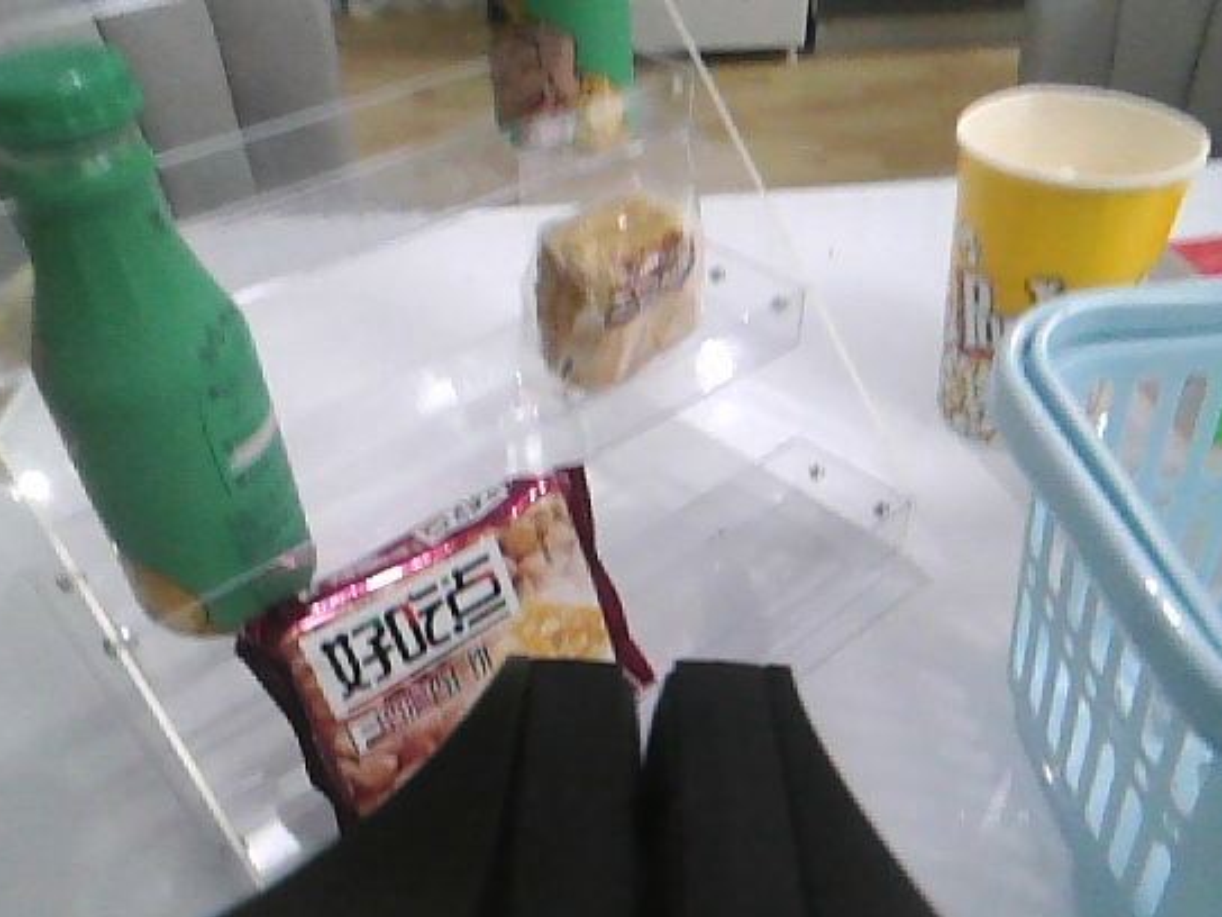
If the green plastic bottle located at (144, 358) is tapped gently on its right side as the camera sees it, so it shifts a bit, are the maroon-edged snack packet located at (374, 661) and the green plastic bottle located at (144, 358) further apart or closer together afterwards?
Answer: further apart
If the green plastic bottle located at (144, 358) and the maroon-edged snack packet located at (374, 661) swapped places, would the green plastic bottle located at (144, 358) end up farther left in the picture?
Answer: no
Scanning the photo bottom row first and moving up, which gets encountered earlier, the maroon-edged snack packet located at (374, 661) or the green plastic bottle located at (144, 358)?
Answer: the maroon-edged snack packet
